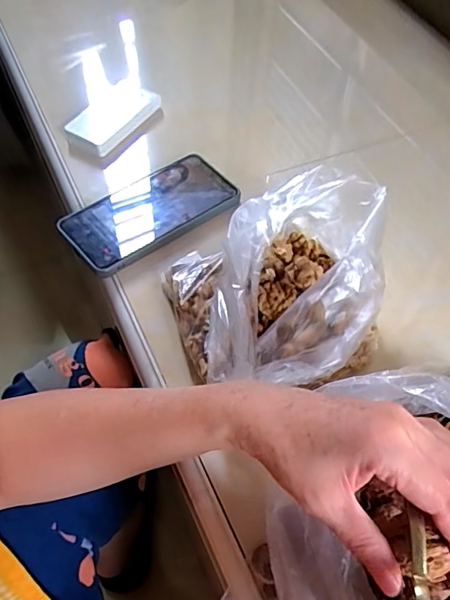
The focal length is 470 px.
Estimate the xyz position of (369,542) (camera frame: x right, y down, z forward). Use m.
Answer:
(0.072, 0.122, 0.216)

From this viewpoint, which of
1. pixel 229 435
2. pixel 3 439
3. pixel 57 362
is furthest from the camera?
pixel 57 362

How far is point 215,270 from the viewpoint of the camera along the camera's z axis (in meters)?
0.390

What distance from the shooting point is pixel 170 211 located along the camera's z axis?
459 millimetres

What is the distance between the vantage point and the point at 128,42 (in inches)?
56.81

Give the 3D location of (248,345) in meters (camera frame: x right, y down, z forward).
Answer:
(0.016, 0.033, 0.321)

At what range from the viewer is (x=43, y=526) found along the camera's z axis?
364 millimetres

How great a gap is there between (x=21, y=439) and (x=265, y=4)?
1.099 metres

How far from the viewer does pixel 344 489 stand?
8.76 inches

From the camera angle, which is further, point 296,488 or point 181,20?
point 181,20

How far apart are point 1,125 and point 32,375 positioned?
0.817 meters

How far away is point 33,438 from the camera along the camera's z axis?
0.962ft

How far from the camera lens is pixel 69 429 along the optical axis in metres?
0.293

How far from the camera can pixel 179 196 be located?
46.8 centimetres

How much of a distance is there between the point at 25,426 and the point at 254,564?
174 mm

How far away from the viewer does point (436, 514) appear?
0.208m

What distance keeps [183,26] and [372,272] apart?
113.4cm

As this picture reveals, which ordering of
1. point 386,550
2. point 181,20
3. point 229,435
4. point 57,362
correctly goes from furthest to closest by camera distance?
point 181,20, point 57,362, point 229,435, point 386,550

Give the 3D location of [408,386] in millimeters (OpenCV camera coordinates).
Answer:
(99, 48, 247)

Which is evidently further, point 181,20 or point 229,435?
point 181,20

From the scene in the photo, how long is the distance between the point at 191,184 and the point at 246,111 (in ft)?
3.209

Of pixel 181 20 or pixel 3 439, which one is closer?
pixel 3 439

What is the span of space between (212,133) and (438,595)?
1262 millimetres
